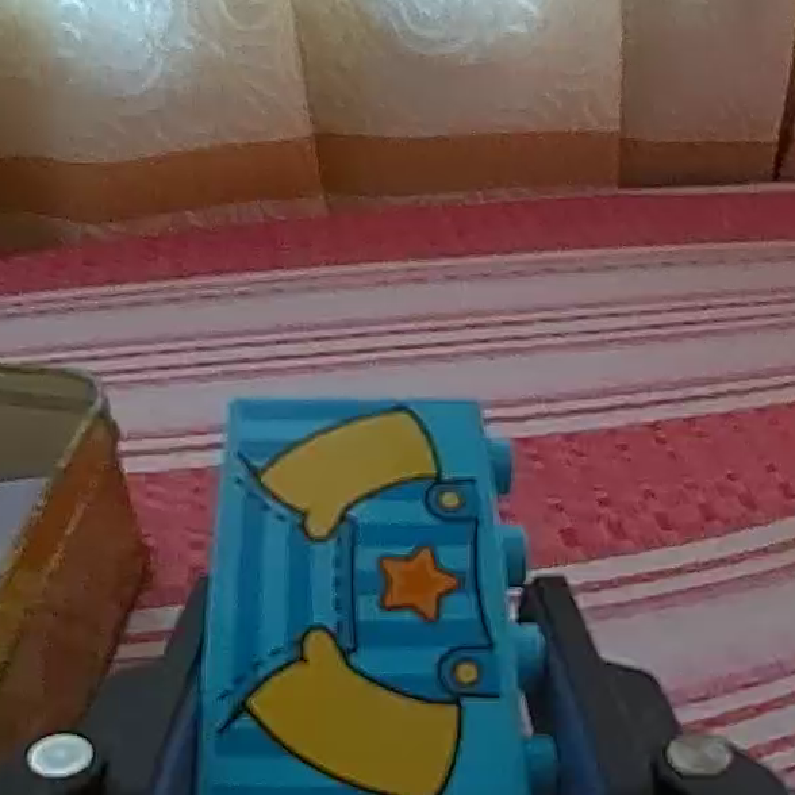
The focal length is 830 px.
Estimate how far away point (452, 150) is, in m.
0.380
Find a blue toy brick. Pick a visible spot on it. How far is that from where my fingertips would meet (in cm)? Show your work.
Where the fingertips would meet: at (377, 605), depth ≈ 13.1 cm
Blue toy brick: at (368, 663), depth ≈ 9.4 cm
Forward = object depth - fingertip depth = 9.4 - 13.1 = -3.7 cm
Right of the fingertips ≈ -0.1 cm
Down from the fingertips ≈ -0.2 cm
Total distance = √(forward² + right² + down²) = √((-3.7)² + (-0.1)² + (-0.2)²) = 3.7 cm
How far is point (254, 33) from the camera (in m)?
0.318
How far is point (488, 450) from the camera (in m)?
0.117
